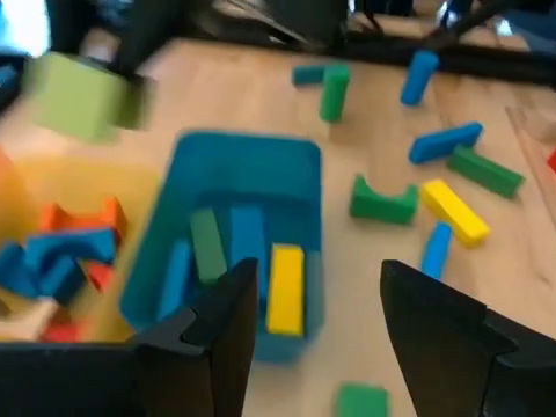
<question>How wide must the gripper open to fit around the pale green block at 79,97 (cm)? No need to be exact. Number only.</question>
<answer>3</answer>
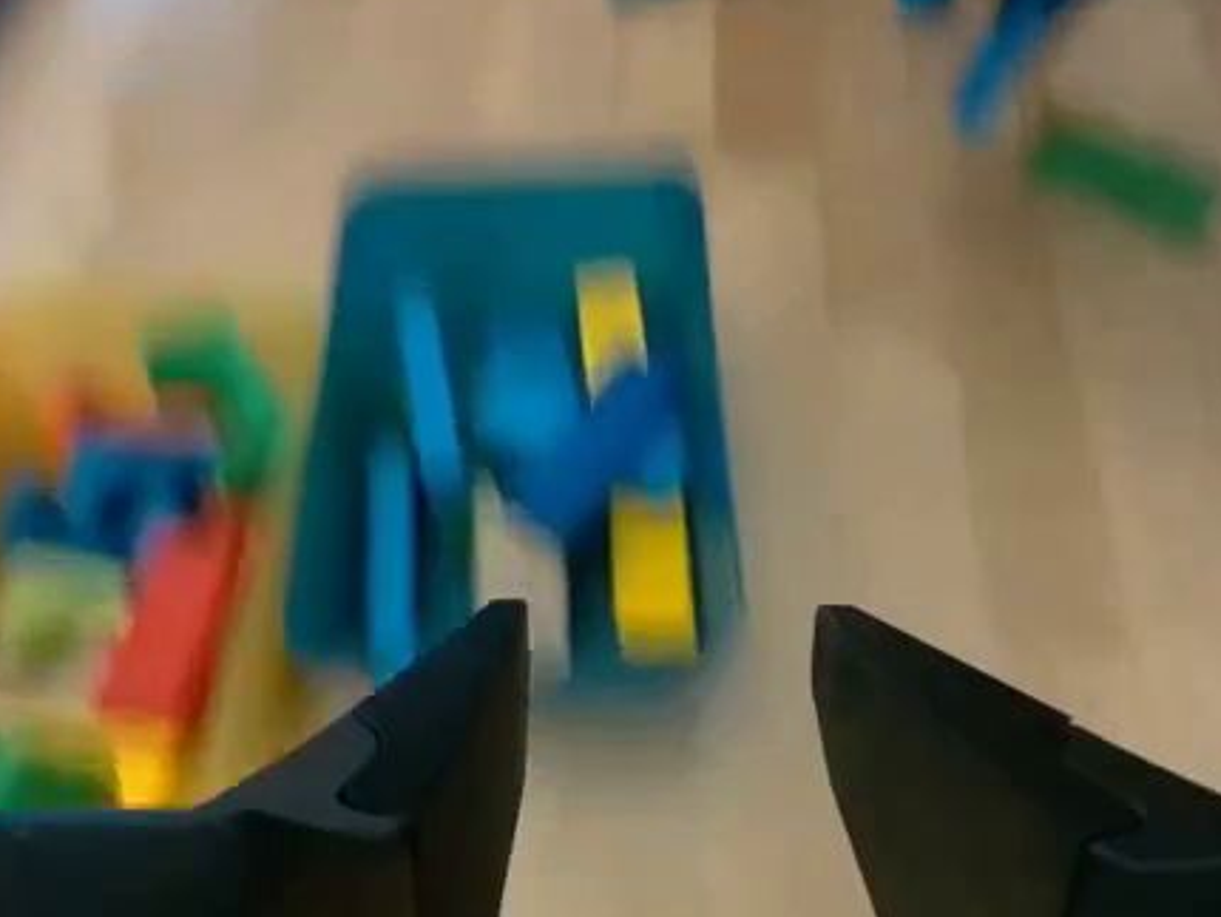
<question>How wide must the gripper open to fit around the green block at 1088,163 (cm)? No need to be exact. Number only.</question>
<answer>3</answer>
